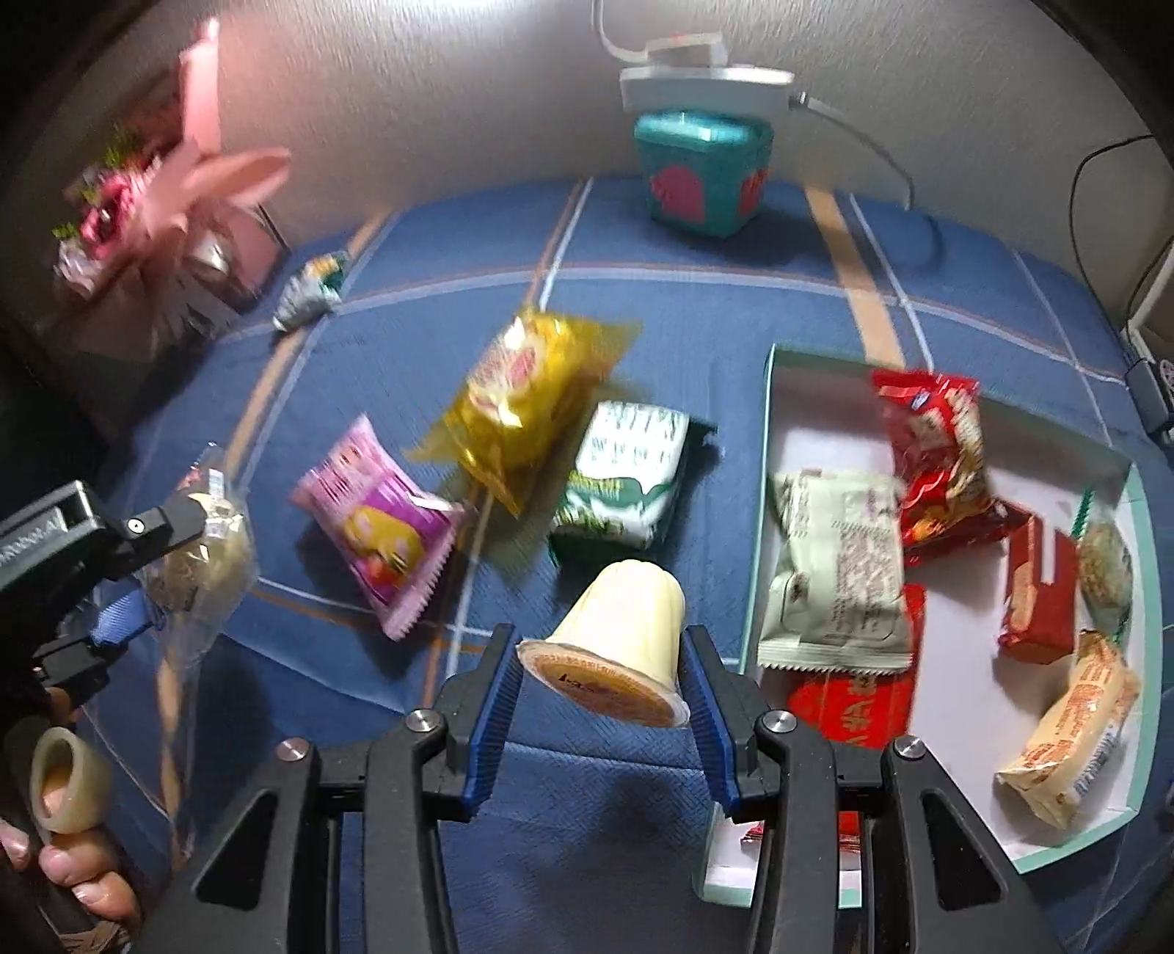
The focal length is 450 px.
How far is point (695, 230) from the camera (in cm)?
27.0
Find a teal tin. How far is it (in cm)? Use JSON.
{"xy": [703, 164], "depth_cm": 21.3}
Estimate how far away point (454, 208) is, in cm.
33.8
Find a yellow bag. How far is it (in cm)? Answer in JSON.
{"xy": [536, 376], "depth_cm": 18.7}
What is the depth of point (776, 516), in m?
0.185
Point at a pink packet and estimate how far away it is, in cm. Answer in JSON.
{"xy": [393, 531], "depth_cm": 17.6}
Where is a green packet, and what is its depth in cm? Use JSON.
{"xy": [621, 492], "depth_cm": 17.5}
